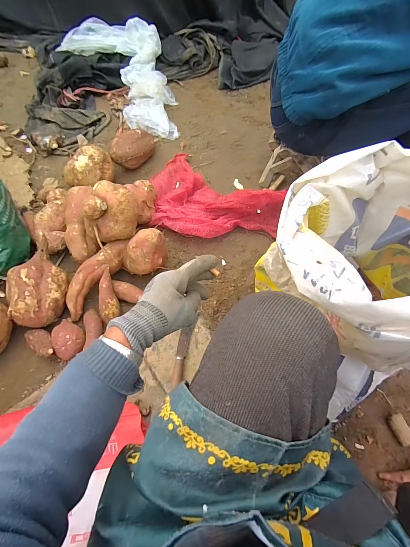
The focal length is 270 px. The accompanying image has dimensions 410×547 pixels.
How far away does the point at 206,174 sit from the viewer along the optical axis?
1.07m

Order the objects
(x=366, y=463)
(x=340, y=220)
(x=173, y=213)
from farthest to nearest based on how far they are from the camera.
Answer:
(x=173, y=213)
(x=366, y=463)
(x=340, y=220)

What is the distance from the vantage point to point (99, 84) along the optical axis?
4.636ft

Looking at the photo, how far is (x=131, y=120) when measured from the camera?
4.001 ft

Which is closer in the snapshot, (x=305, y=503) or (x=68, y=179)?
(x=305, y=503)

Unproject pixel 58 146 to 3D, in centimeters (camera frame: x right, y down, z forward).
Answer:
(-63.2, -54.5, 117.9)

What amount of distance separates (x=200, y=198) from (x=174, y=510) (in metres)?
0.87

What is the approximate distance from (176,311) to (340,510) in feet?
0.82

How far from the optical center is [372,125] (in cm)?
65.0

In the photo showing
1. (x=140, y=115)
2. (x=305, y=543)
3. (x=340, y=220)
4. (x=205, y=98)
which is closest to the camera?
(x=305, y=543)

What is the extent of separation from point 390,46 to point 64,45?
158.0 cm

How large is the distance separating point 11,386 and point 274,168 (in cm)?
106.5

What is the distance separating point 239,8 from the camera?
5.165 ft

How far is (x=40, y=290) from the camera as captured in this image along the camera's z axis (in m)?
0.72

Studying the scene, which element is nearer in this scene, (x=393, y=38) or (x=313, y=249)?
(x=313, y=249)

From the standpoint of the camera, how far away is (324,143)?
0.71 metres

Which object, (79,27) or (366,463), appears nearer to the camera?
(366,463)

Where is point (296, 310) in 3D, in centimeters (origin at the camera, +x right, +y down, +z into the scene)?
(8.4, 3.4, 25.1)

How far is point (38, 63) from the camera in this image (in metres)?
1.63

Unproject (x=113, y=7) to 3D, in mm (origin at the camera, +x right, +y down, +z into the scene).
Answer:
(-530, -1545, 1591)

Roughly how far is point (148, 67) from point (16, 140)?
69.2 cm

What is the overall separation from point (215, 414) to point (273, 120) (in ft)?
2.68

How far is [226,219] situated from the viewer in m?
0.90
